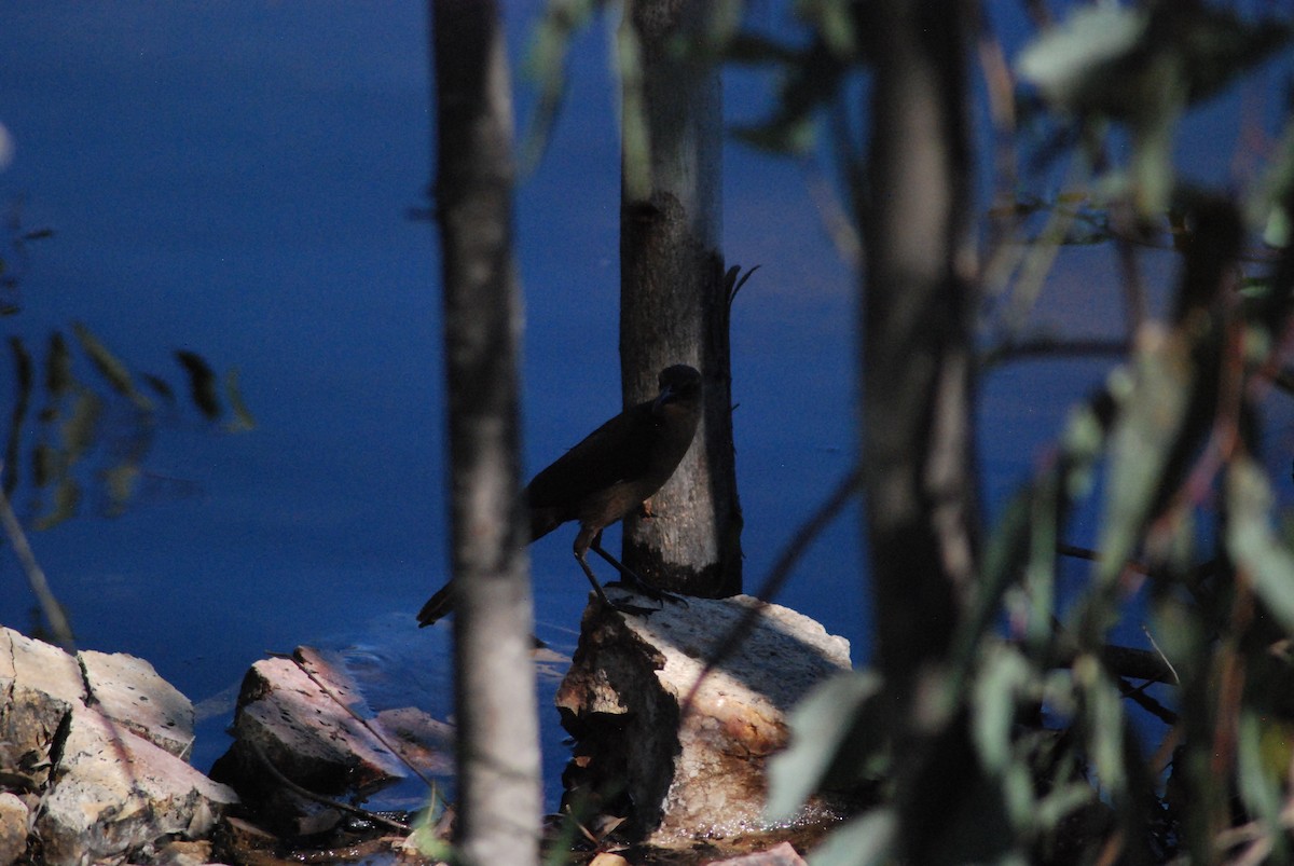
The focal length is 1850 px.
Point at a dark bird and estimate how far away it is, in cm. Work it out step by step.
Pixel: (609, 478)
Endpoints: (431, 622), (700, 374)
Size in the image = √((700 − 431)² + (622 − 374)²) = 366 px
Actual size ≈ 29.0 cm
Depth = focal length × actual size / size in the image = 1850 × 29.0 / 366 = 146.6 cm
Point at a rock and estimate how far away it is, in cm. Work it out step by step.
Pixel: (717, 722)
Endpoints: (567, 781), (823, 631)
Size in the image = √((823 − 567)² + (781 − 631)²) = 297 px
Actual size ≈ 21.9 cm
Depth = focal length × actual size / size in the image = 1850 × 21.9 / 297 = 136.4 cm
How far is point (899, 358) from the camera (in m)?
0.667
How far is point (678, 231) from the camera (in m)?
1.529
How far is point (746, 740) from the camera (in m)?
1.312
